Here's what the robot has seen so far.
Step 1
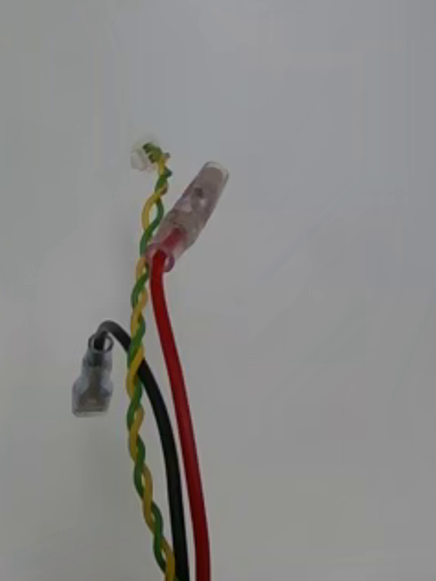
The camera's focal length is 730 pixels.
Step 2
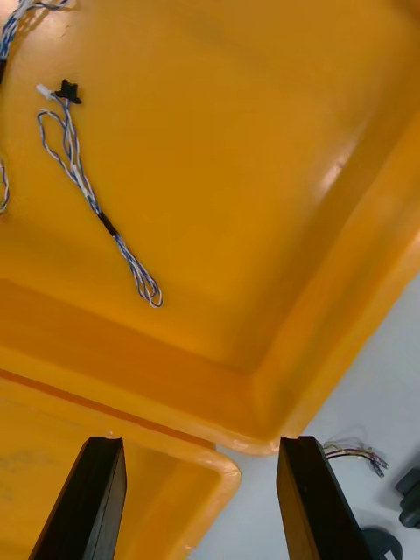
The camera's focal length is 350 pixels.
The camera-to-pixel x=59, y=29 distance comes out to 20 cm.
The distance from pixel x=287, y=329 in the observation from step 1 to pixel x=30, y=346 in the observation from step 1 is 7 cm.
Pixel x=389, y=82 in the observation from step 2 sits 22 cm from the camera.
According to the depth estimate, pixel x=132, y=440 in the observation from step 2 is 23 cm from the camera.
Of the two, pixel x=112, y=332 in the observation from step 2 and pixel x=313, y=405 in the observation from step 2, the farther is pixel x=112, y=332 in the observation from step 2.
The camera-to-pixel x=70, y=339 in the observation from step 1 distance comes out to 19 cm.
